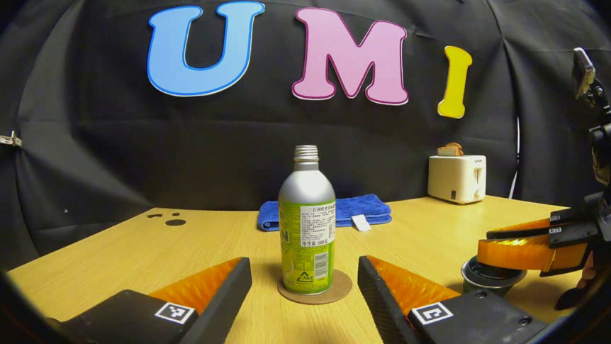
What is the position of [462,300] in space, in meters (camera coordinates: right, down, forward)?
(0.069, 0.067, 0.067)

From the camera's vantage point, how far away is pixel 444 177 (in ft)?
2.22

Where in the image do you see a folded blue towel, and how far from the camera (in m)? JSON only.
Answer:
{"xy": [349, 210], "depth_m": 0.586}

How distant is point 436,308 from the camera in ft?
0.22

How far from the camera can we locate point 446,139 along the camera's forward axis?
708 millimetres

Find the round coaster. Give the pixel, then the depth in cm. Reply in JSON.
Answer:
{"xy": [339, 289], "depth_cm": 26.1}

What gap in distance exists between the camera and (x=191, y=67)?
0.47 meters

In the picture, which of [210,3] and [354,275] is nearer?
[354,275]

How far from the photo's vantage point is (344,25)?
0.52m

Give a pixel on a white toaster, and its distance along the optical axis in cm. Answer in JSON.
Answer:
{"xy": [456, 177], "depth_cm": 62.1}

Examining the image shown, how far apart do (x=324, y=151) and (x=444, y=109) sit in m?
0.47

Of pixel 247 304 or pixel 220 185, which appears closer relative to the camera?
pixel 247 304

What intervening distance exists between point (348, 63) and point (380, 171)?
0.39 meters

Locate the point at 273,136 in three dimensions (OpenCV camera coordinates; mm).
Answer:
(-83, -106, 586)

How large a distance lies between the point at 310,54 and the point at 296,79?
0.287 ft

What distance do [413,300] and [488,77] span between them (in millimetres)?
1053

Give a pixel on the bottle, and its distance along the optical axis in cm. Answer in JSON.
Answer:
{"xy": [307, 223], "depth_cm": 23.2}

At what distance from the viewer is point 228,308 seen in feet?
0.32

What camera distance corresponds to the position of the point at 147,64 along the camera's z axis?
17.18 inches

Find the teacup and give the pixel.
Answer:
(490,277)

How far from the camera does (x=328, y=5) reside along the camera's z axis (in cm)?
49.1

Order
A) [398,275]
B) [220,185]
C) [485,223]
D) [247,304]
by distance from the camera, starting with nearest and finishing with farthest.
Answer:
[398,275] < [247,304] < [485,223] < [220,185]
